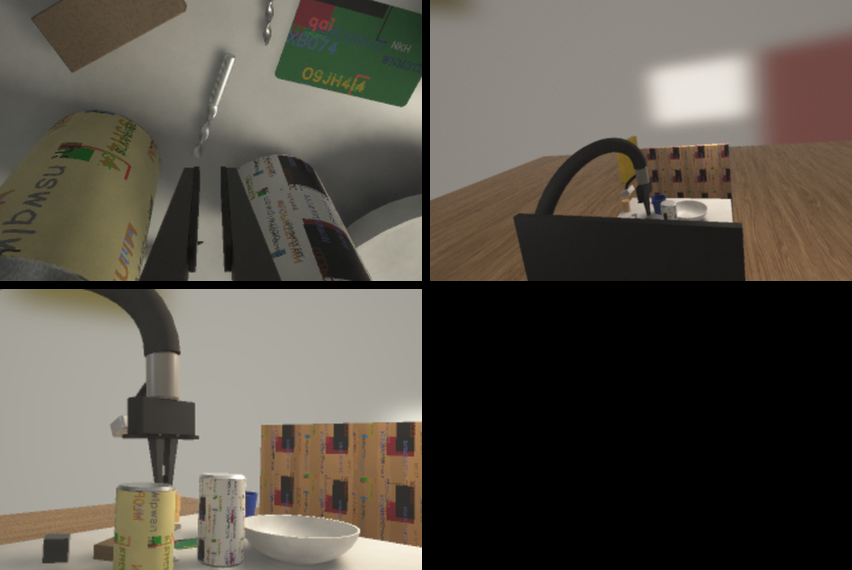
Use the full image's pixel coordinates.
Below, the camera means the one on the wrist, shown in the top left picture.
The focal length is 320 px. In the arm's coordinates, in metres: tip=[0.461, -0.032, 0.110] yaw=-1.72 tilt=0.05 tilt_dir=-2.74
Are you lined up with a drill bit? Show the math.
Drill bit: at (214, 100)
Where the gripper would land: (207, 93)
Offset right in the image: about 0.004 m
Offset up in the image: about -0.001 m
Image right, in the arm's axes = (cos(yaw), sin(yaw)) = (cos(-1.72), sin(-1.72)) = (-0.149, -0.989)
Image up, in the arm's axes = (-sin(yaw), cos(yaw)) = (0.989, -0.149)
Move = offset right * image right + offset up * image up = 0.004 * (-0.149, -0.989) + (-0.001) * (0.989, -0.149) = (-0.002, -0.004) m
Goal = tip + move = (0.461, -0.032) + (-0.002, -0.004) = (0.459, -0.036) m
Distance to move = sqrt((-0.002)^2 + (-0.004)^2) = 0.004 m
Lined up (within 0.02 m)? 0.004 < 0.02, so yes
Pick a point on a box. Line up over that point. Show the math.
Box: at (111, 10)
Where the gripper would land: (207, 93)
Offset right in the image: about -0.045 m
Offset up in the image: about 0.052 m
Image right, in the arm's axes = (cos(yaw), sin(yaw)) = (cos(-1.72), sin(-1.72)) = (-0.149, -0.989)
Image up, in the arm's axes = (-sin(yaw), cos(yaw)) = (0.989, -0.149)
Move = offset right * image right + offset up * image up = -0.045 * (-0.149, -0.989) + 0.052 * (0.989, -0.149) = (0.058, 0.037) m
Goal = tip + move = (0.461, -0.032) + (0.058, 0.037) = (0.519, 0.005) m
Distance to move = sqrt(0.058^2 + 0.037^2) = 0.069 m
Lined up already (within 0.02 m)? 0.069 >= 0.02, so no
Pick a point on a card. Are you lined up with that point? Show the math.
Card: at (358, 46)
Where the gripper would land: (207, 93)
Offset right in the image: about 0.086 m
Offset up in the image: about 0.028 m
Image right, in the arm's axes = (cos(yaw), sin(yaw)) = (cos(-1.72), sin(-1.72)) = (-0.149, -0.989)
Image up, in the arm's axes = (-sin(yaw), cos(yaw)) = (0.989, -0.149)
Move = offset right * image right + offset up * image up = 0.086 * (-0.149, -0.989) + 0.028 * (0.989, -0.149) = (0.015, -0.089) m
Goal = tip + move = (0.461, -0.032) + (0.015, -0.089) = (0.476, -0.121) m
Distance to move = sqrt(0.015^2 + (-0.089)^2) = 0.090 m
Lined up (within 0.02 m)? 0.090 >= 0.02, so no
